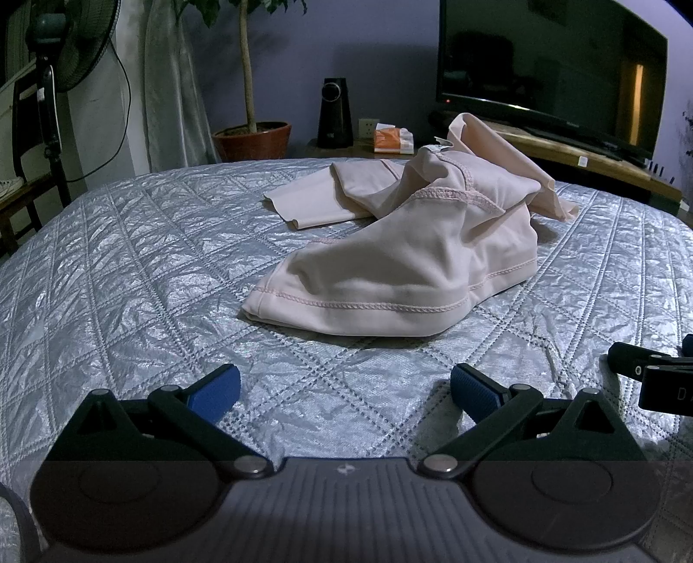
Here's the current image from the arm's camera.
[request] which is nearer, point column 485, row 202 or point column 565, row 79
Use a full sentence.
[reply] Point column 485, row 202 and point column 565, row 79 differ in depth, and the closer of them is point column 485, row 202.
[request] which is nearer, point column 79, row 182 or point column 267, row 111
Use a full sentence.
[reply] Point column 79, row 182 and point column 267, row 111 differ in depth, and the closer of them is point column 79, row 182.
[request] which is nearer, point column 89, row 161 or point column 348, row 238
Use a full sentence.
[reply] Point column 89, row 161 and point column 348, row 238 differ in depth, and the closer of them is point column 348, row 238.
